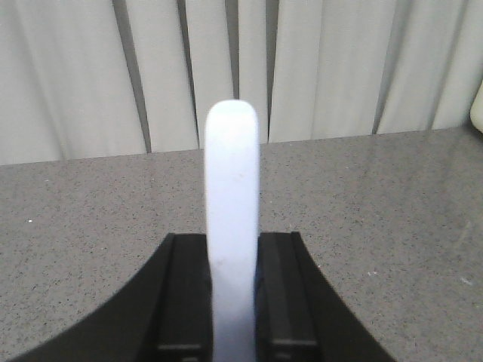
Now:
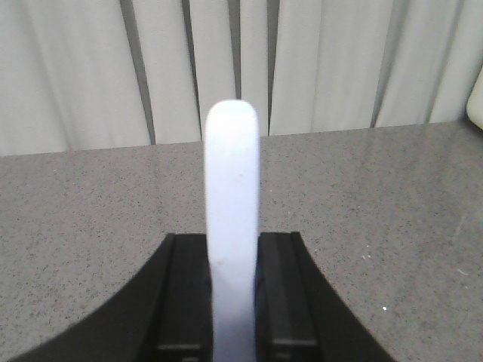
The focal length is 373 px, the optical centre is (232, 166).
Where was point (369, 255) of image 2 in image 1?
[375, 271]
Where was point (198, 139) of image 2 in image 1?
[195, 147]
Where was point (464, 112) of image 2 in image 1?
[468, 118]
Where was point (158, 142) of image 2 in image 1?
[154, 151]
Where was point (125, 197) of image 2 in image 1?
[119, 210]
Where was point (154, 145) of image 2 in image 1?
[150, 154]
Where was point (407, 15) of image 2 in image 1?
[411, 19]
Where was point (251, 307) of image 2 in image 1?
moved
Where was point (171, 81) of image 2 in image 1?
[167, 87]
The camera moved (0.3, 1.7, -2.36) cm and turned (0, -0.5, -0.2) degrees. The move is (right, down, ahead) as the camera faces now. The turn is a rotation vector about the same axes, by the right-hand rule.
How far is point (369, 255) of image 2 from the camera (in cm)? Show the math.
Same point in image 1: (375, 271)
Lens distortion: small
Without the rotation = (375, 271) rotated by (0, 0.5, 0.2) degrees = (378, 272)
Parallax in y = 272 − 255 = 17 px
Pixels from centre = 272 − 166 = 106 px
Depth = (focal length × move down − pixels from centre × move ahead) / parallax = (373 × 1.7 − 106 × (-2.36)) / 17 = (634.1 − (-250.16)) / 17 = 884.26 / 17 = 52.0 cm
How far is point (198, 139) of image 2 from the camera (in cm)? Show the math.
Same point in image 1: (195, 147)
Lens distortion: small
Without the rotation = (195, 147) rotated by (0, 0.5, 0.2) degrees = (198, 147)
Parallax in y = 147 − 139 = 8 px, too small to triangulate
Estimated depth ≈ 76.9 cm
